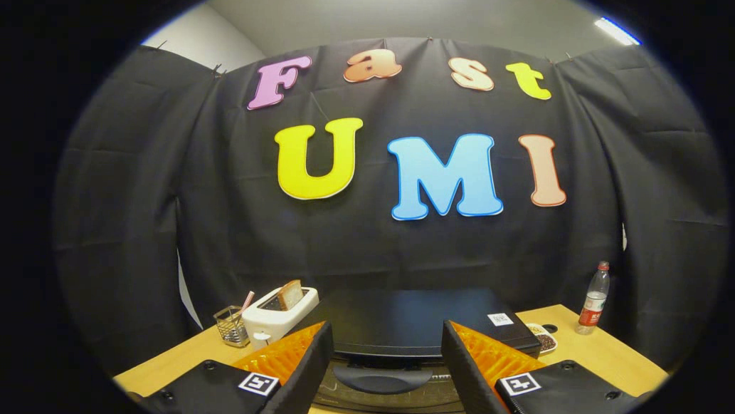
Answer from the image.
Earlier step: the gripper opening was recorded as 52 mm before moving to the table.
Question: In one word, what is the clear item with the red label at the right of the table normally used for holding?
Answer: Drinks

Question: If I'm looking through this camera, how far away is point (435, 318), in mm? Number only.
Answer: 283

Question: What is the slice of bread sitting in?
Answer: A white toaster

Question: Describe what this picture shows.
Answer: A fisheye view past two orange-padded gripper fingers shows a wooden table with a toaster, a wire mesh holder, a plastic bottle and a black appliance, in front of a black curtain with colourful letters on it.

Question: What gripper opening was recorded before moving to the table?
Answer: 52 mm

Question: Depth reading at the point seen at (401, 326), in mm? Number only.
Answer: 270

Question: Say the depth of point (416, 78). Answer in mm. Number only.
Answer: 762

